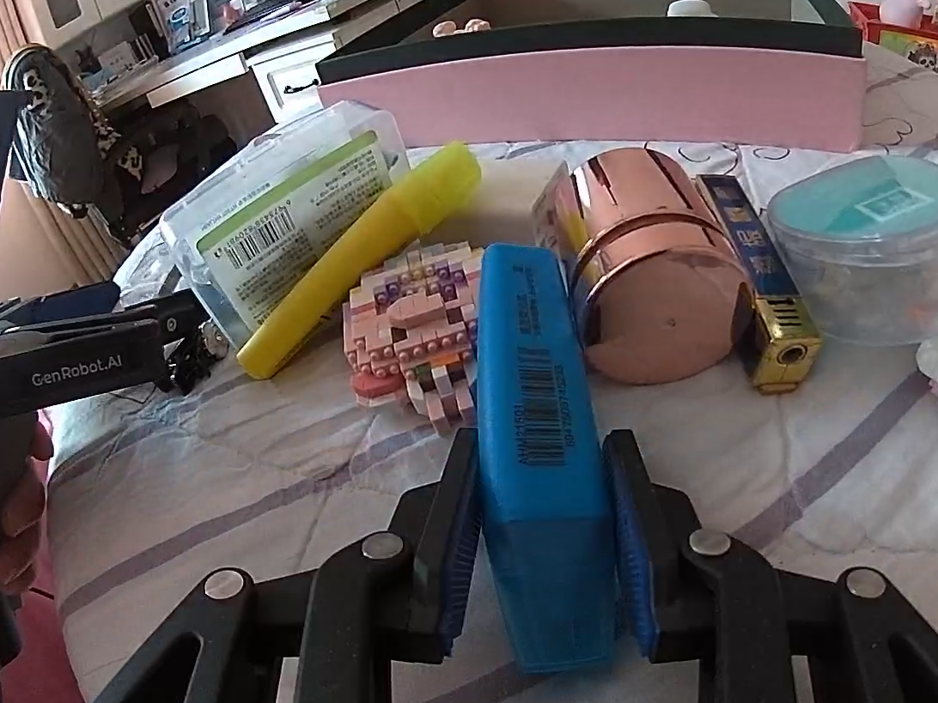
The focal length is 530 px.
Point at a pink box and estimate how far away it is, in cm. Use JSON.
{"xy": [594, 95], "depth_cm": 22.5}
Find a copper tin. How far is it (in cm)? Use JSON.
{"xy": [654, 286], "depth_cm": 11.6}
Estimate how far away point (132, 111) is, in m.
1.339
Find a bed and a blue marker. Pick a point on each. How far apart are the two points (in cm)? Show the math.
Bed: at (936, 499), depth ≈ 9.1 cm
Blue marker: at (537, 395), depth ≈ 10.6 cm
Difference in the image plane ≈ 9.5 cm
Depth difference = 10.6 - 9.1 = 1.5 cm
Total distance = √(difference in the image plane² + depth difference²) = √(9.5² + 1.5²) = 9.6 cm
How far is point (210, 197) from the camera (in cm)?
14.5
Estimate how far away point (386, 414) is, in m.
0.140
